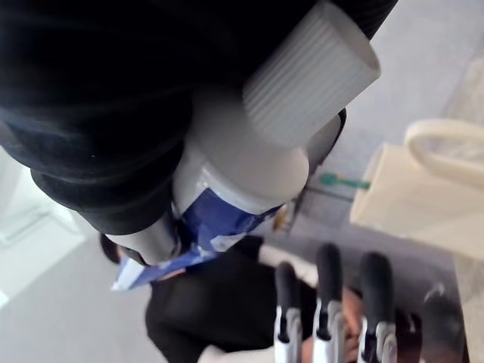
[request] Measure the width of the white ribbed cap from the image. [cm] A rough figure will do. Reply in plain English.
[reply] 2 cm or so.
